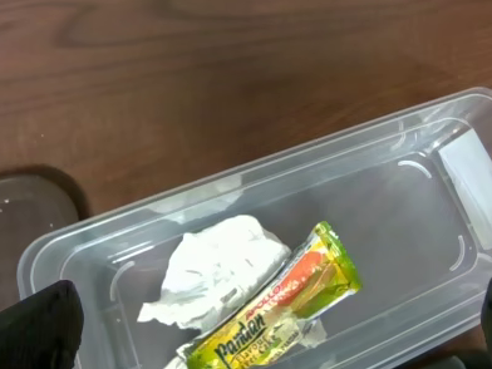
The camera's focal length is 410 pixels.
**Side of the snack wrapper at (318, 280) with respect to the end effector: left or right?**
right

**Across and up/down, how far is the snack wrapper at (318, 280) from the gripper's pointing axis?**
right: 3.0 cm / down: 11.7 cm

